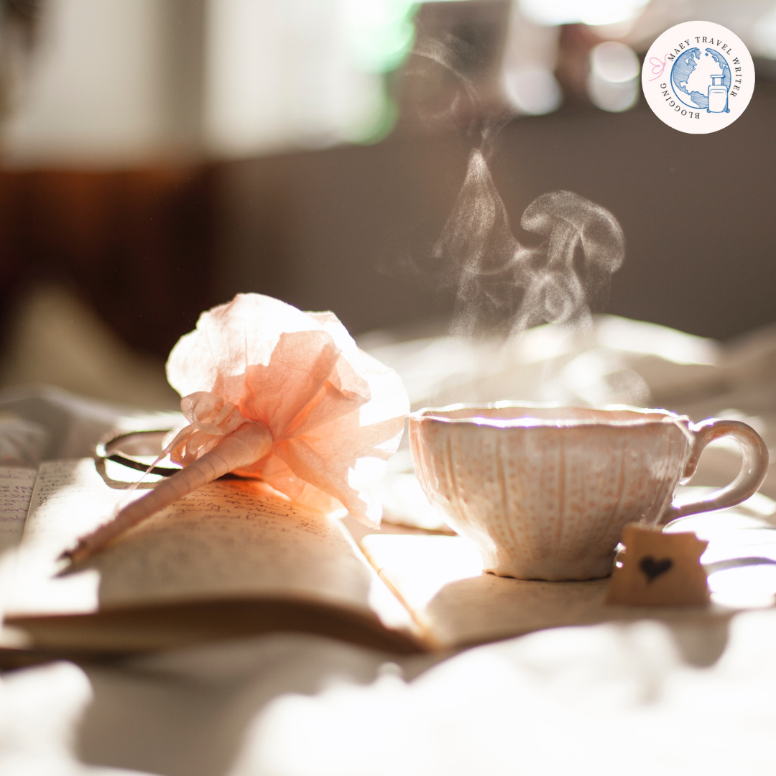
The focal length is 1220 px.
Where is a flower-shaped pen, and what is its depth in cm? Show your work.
Location: (274, 413)
Edges: (67, 552), (399, 378)
Apparent size = sqrt((399 - 67)^2 + (552 - 378)^2) = 375 px
Physical size: about 13.8 cm
Depth = focal length * physical size / apparent size = 1220 * 13.8 / 375 = 44.9 cm
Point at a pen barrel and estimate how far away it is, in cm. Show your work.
Location: (183, 483)
Edges: (70, 556), (269, 430)
Apparent size = sqrt((269 - 70)^2 + (556 - 430)^2) = 236 px
Physical size: about 7.9 cm
Depth = focal length * physical size / apparent size = 1220 * 7.9 / 236 = 40.8 cm
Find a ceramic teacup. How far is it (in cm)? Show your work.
Location: (565, 479)
Edges: (422, 483), (767, 467)
Apparent size = sqrt((767 - 422)^2 + (483 - 467)^2) = 345 px
Physical size: about 11.3 cm
Depth = focal length * physical size / apparent size = 1220 * 11.3 / 345 = 40.0 cm
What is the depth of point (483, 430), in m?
0.40
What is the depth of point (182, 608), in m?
0.35
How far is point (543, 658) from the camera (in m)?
0.34
